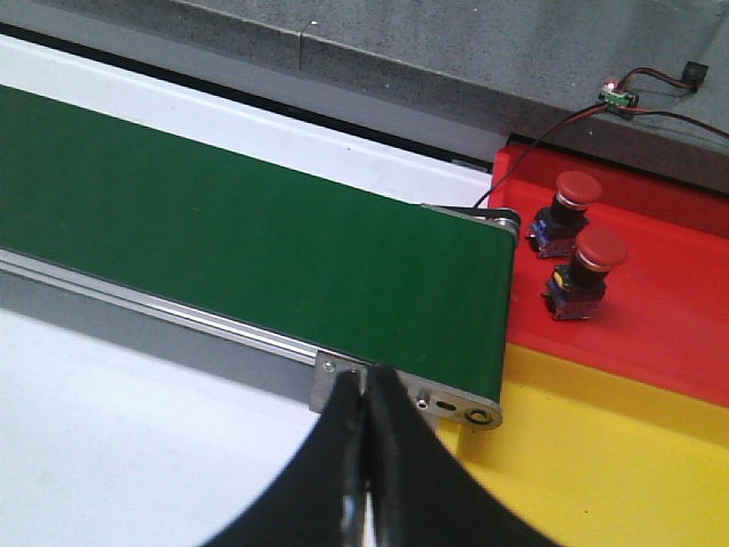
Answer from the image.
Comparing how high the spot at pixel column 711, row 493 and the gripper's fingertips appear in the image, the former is lower.
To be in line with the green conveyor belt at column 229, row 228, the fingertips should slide 10 cm left.
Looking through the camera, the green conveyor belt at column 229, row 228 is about 39 cm away.
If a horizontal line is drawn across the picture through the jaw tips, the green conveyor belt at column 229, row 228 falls above it.
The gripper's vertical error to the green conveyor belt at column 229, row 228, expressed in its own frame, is 4 cm down.
